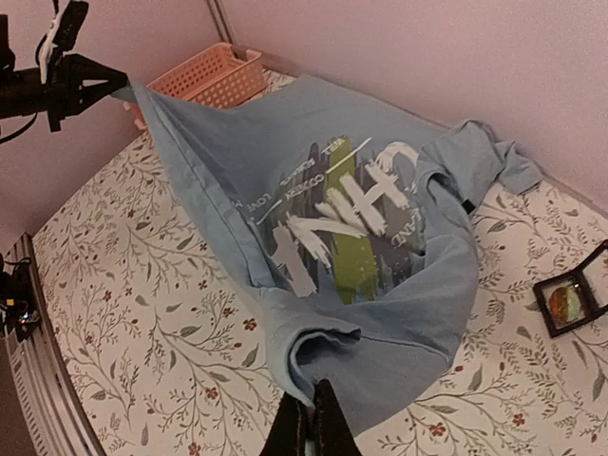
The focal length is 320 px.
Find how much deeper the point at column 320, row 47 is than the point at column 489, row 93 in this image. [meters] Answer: 0.186 m.
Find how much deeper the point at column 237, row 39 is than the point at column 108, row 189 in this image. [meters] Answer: 0.152 m.
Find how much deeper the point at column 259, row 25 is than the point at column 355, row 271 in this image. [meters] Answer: 0.273 m.
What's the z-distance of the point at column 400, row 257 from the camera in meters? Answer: 0.379 m.
